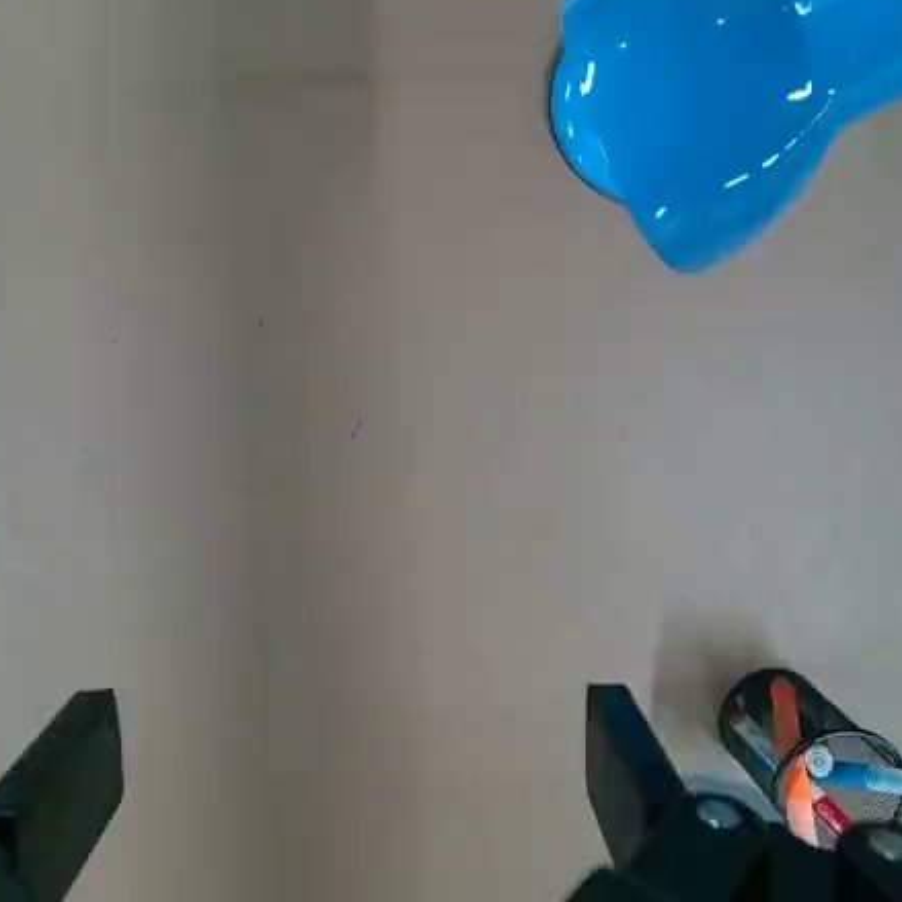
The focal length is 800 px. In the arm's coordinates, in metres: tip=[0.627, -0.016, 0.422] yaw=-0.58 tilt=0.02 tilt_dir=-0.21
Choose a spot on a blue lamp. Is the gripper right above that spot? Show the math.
Blue lamp: at (732, 111)
Going straight down, the gripper lands at: (382, 426)
Gap right in the picture: about 0.111 m
Gap up in the picture: about 0.134 m
Picture right, in the arm's axes = (cos(yaw), sin(yaw)) = (cos(-0.58), sin(-0.58)) = (0.836, -0.548)
Picture up, in the arm's axes = (-sin(yaw), cos(yaw)) = (0.548, 0.836)
Move = gap right * picture right + gap up * picture up = 0.111 * (0.836, -0.548) + 0.134 * (0.548, 0.836) = (0.166, 0.051) m
Goal = tip + move = (0.627, -0.016) + (0.166, 0.051) = (0.793, 0.035) m
Distance to move = sqrt(0.166^2 + 0.051^2) = 0.174 m
Lined up (within 0.02 m)? 0.174 >= 0.02, so no
